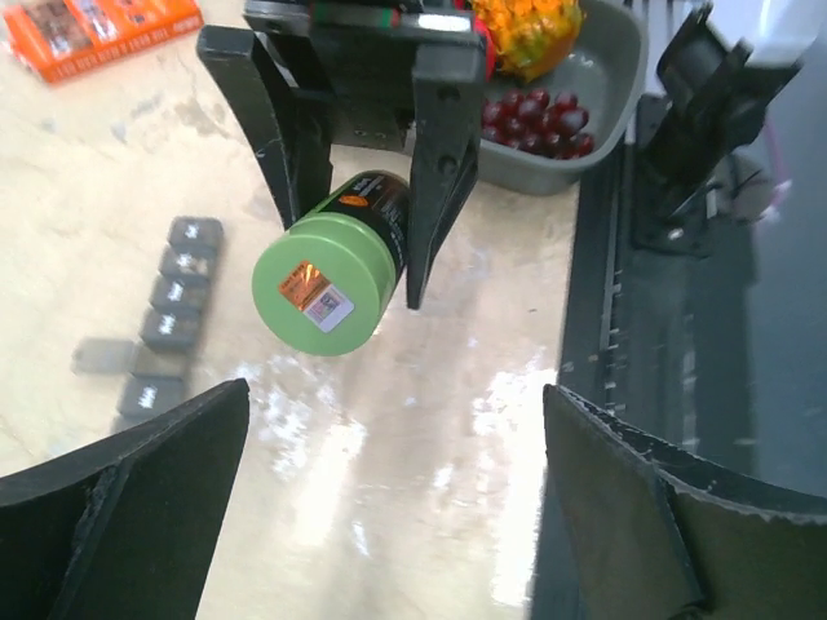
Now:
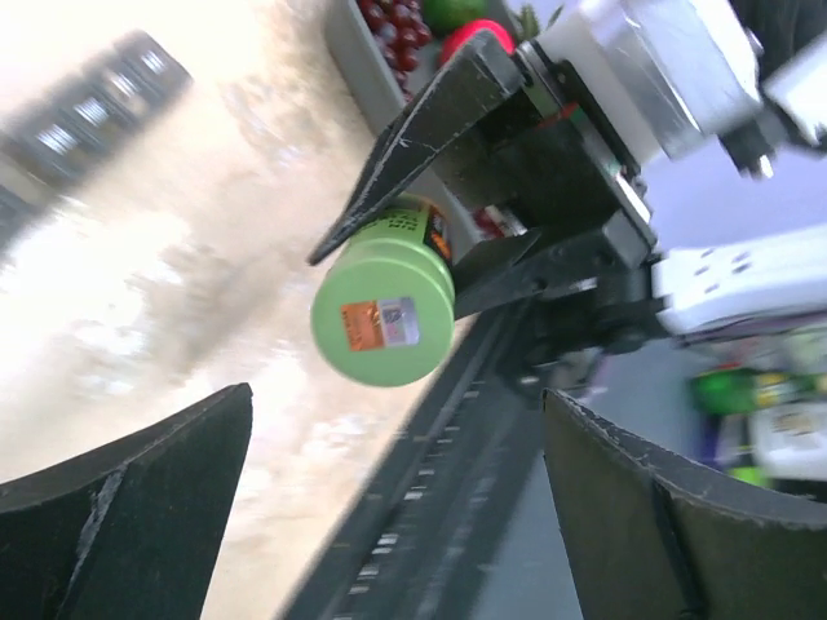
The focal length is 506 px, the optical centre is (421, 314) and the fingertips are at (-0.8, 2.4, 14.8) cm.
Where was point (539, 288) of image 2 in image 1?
[456, 165]
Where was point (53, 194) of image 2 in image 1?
[188, 360]
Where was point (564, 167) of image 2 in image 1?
[362, 58]
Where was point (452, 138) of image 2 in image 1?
[278, 118]
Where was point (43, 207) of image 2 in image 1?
[188, 373]
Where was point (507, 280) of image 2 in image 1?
[426, 183]
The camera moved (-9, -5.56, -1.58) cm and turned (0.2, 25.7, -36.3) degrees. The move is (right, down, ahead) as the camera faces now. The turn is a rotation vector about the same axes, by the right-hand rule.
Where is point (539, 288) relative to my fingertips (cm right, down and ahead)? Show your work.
Same point in image 1: (456, 165)
Lens distortion: small
Without the rotation = (456, 165) rotated by (-0.2, -25.7, 36.3) degrees = (323, 142)
Parallax in x = 323 - 539 = -216 px
Pixels from centre = 323 - 421 = -98 px
Depth = (focal length × move right - pixels from centre × move ahead) / parallax = (506 × (-9) - (-98) × (-1.58)) / (-216) = (-4554 - 154.84) / (-216) = -4708.84 / (-216) = 21.8 cm
Right of the camera = (x - centre x) × depth / focal length = (539 - 421) × 21.8 / 506 = 5.1 cm
Down from the camera = (y - centre y) × depth / focal length = (288 - 314) × 21.8 / 506 = -1.1 cm
Offset = (right, down, depth) - fingertips = (5.1, -1.1, 21.8) - (-0.8, 2.4, 14.8) = (5.9, -3.5, 7.0) cm
Would the fingertips close on that exact spot? no
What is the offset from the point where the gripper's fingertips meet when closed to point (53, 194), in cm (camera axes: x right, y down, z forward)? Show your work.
Same point in image 1: (188, 360)
Lens distortion: small
Without the rotation = (188, 360) rotated by (-0.2, -25.7, 36.3) degrees = (-143, 83)
Parallax in x = -143 - 53 = -196 px
Pixels from centre = -143 - 421 = -564 px
Depth = (focal length × move right - pixels from centre × move ahead) / parallax = (506 × (-9) - (-564) × (-1.58)) / (-196) = (-4554 - 891.12) / (-196) = -5445.12 / (-196) = 27.8 cm
Right of the camera ≈ -20.6 cm
Down from the camera ≈ -6.7 cm
Offset = (right, down, depth) - fingertips = (-20.6, -6.7, 27.8) - (-0.8, 2.4, 14.8) = (-19.8, -9.1, 13.0) cm
Would the fingertips close on that exact spot? no
